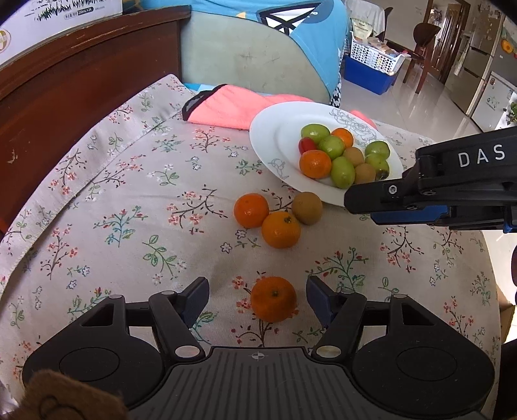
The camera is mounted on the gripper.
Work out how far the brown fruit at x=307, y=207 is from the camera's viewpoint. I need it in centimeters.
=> Estimated at 20.4cm.
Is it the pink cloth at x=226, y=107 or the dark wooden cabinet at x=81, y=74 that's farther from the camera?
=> It's the pink cloth.
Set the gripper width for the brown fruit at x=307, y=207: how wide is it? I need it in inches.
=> I'd say 1.1in.
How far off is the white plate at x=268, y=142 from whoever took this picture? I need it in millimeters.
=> It's roughly 264mm from the lens.
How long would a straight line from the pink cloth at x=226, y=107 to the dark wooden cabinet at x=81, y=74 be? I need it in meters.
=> Close to 0.206m.
